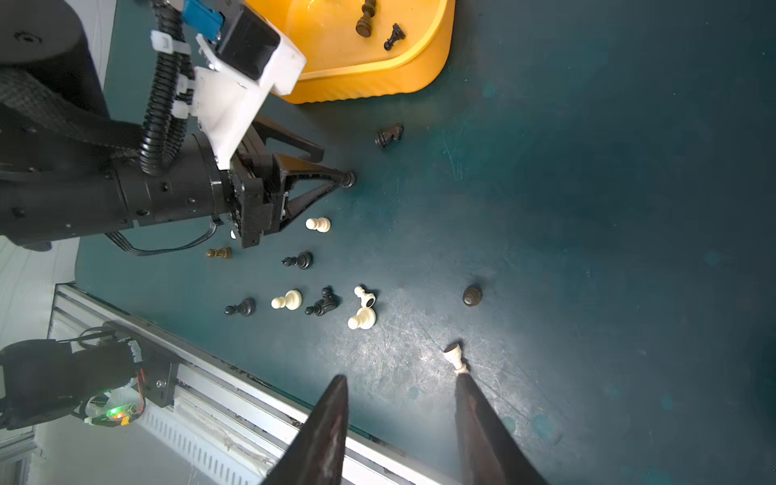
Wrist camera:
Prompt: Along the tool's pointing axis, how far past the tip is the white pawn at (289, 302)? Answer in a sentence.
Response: The along-axis distance from the fingertips to the white pawn at (289, 302) works out to 0.193 m.

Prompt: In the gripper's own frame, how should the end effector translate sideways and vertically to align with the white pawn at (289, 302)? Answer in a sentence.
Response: To center the white pawn at (289, 302) on the tool axis, the gripper moves 0.123 m left and 0.118 m down.

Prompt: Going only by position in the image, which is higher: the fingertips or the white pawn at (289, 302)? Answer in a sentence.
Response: In the image, the white pawn at (289, 302) appears higher than the fingertips.

